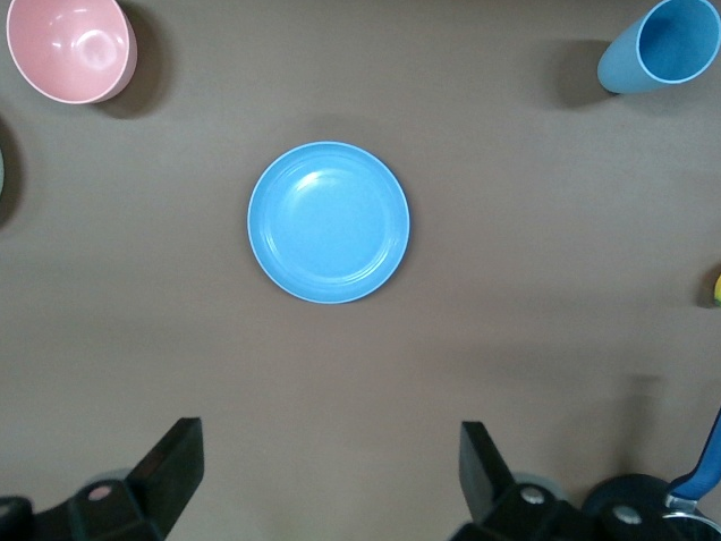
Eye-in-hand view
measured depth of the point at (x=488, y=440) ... 132 mm
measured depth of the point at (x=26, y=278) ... 593 mm
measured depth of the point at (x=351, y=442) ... 618 mm
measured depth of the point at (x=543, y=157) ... 534 mm
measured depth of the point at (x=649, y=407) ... 588 mm
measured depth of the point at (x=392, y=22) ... 514 mm
